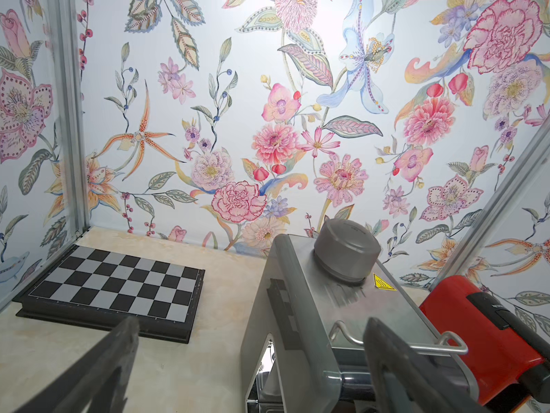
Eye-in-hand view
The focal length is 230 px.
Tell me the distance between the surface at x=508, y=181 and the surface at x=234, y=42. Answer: around 85.4 cm
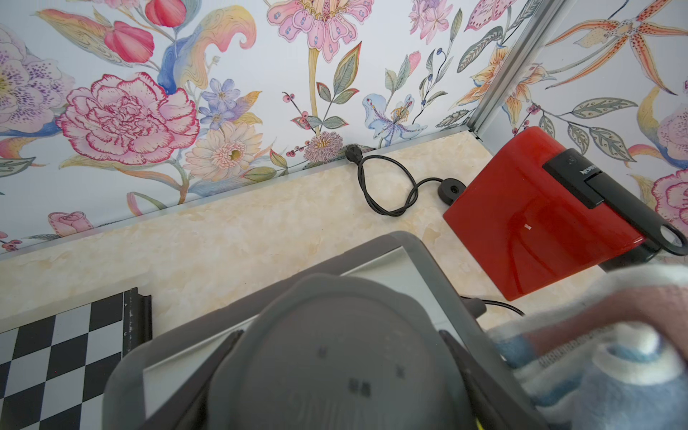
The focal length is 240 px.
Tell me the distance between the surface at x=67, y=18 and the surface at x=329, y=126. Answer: around 34.9 cm
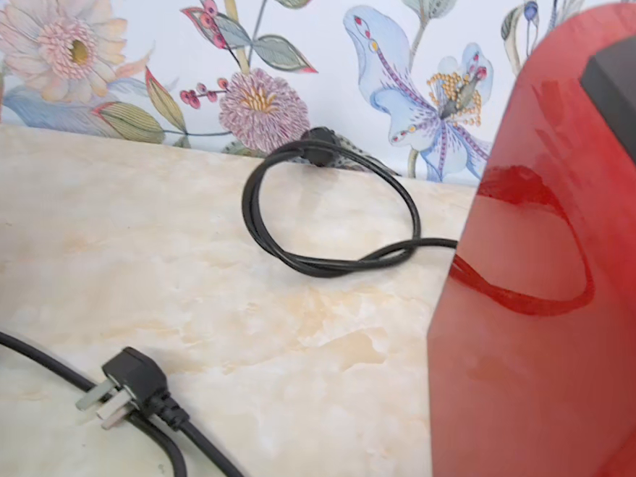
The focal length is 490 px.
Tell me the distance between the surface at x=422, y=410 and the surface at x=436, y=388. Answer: around 1.9 cm
